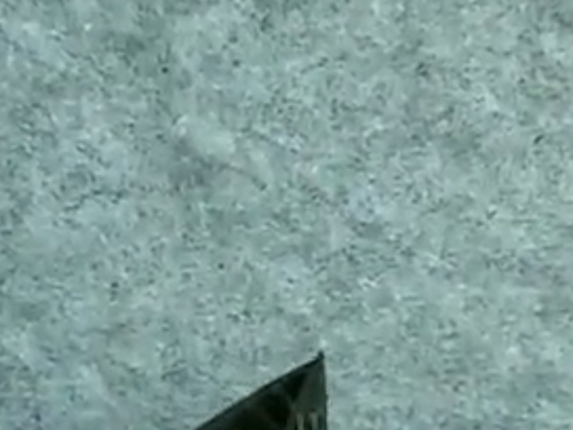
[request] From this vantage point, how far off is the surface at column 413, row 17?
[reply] 143 millimetres.
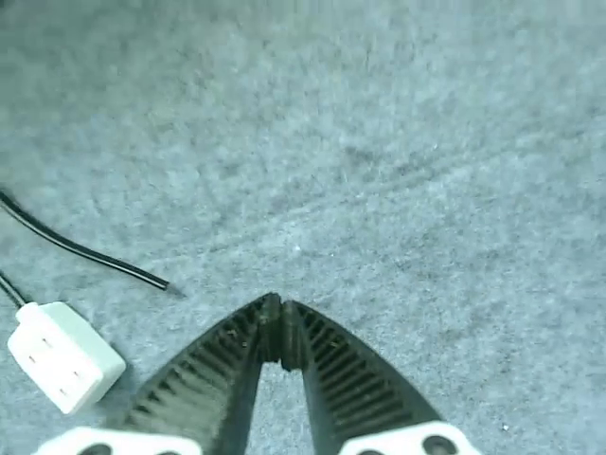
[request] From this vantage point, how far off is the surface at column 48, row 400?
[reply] 222 millimetres.
